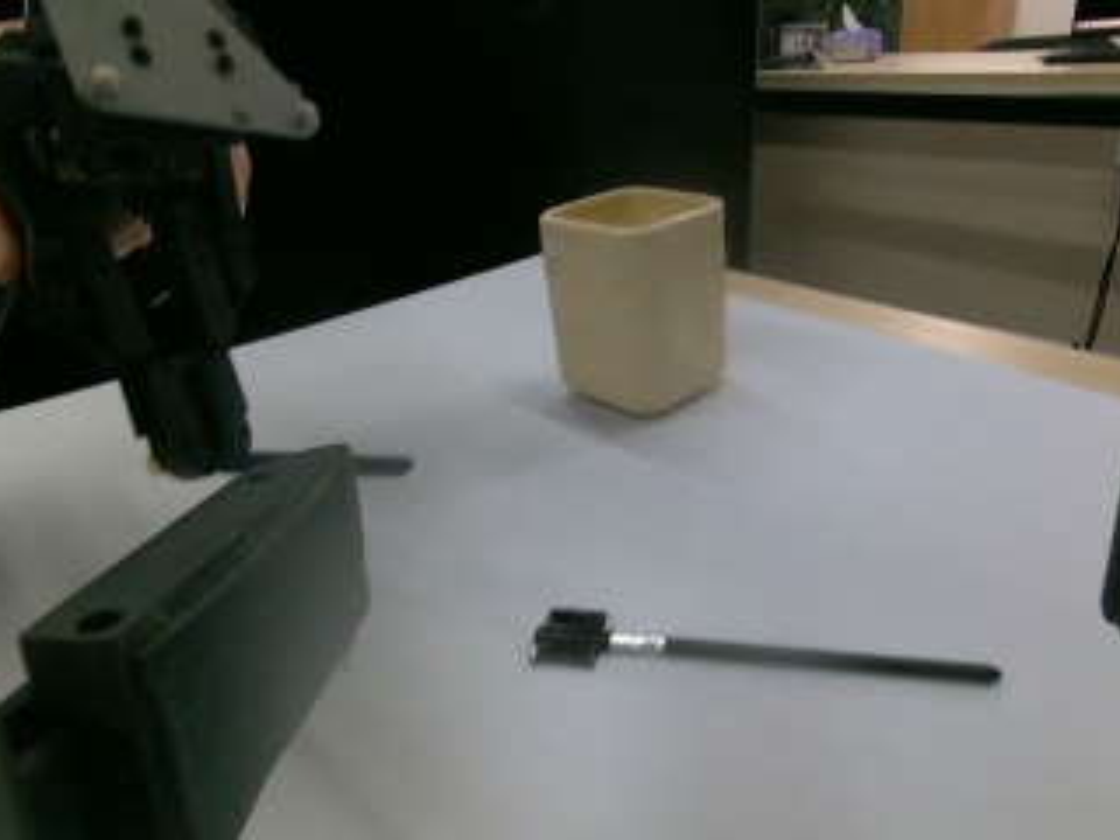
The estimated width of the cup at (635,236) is 3.8 in.
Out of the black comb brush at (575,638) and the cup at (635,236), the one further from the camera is the cup.
